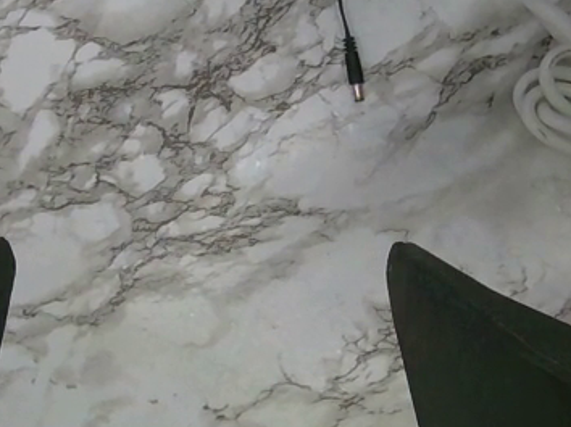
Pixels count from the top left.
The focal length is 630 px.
[request] Tell me how far into the scene the spot at pixel [270, 95] sits, measured from the camera. Use mm.
[reply] Approx. 362 mm.
[request] does the camera sit more than 60 mm from the spot at pixel [412, 282]
(yes/no)
[reply] Yes.
[request] Find the distance between the spot at pixel [562, 52] and the camera. Use mm.
[reply] Approx. 324 mm.
[request] Ranking the spot at pixel [568, 382] and the spot at pixel [278, 344] by distance from the camera, which comes out farther?
[reply] The spot at pixel [278, 344].
[request] Camera-to-spot at pixel [358, 410] range (mm)?
[reply] Approx. 376 mm.
[request] What is the distance between the camera and the spot at pixel [495, 179] (mm)?
[reply] Approx. 354 mm.
